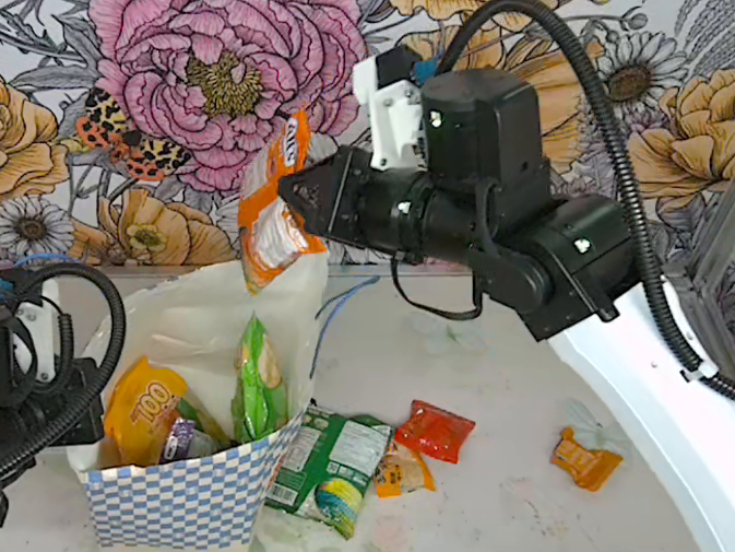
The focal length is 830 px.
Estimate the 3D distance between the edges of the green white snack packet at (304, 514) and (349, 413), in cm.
13.4
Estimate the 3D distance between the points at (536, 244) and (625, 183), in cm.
5.9
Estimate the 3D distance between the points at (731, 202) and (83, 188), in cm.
90.9
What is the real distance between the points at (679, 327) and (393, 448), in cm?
57.4
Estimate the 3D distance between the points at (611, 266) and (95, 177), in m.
0.812
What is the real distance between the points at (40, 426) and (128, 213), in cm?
61.2
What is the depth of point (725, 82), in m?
1.047
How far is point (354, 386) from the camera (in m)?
1.092
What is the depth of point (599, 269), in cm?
48.1
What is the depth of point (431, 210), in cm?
55.4
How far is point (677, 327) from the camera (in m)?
0.466
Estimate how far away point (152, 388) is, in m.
0.950
